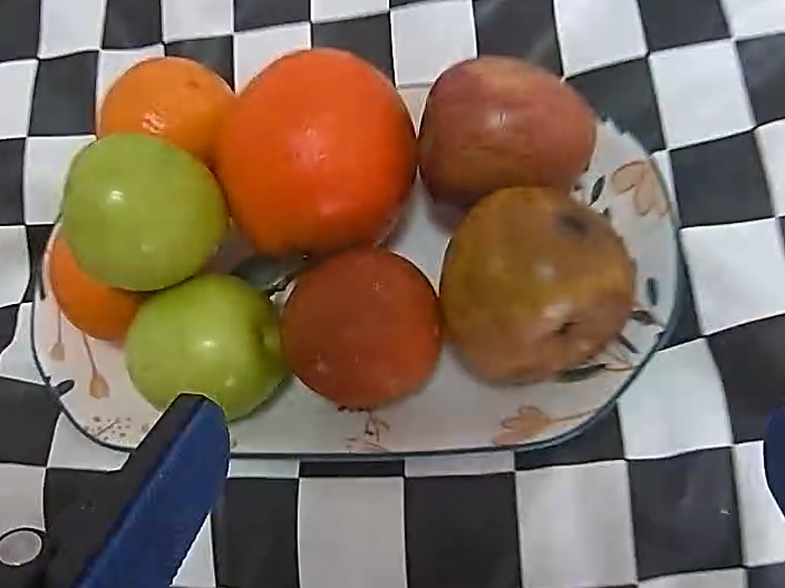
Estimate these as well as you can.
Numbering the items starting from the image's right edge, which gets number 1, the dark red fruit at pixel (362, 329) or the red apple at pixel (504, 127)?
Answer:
the red apple
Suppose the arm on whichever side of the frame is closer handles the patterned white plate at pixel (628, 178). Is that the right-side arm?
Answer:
yes
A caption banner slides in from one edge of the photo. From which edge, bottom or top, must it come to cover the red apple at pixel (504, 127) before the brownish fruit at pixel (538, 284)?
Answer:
top
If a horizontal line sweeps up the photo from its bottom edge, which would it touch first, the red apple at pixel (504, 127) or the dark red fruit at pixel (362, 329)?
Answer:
the dark red fruit
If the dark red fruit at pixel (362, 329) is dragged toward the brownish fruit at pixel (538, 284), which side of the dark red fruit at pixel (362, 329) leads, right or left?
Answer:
right
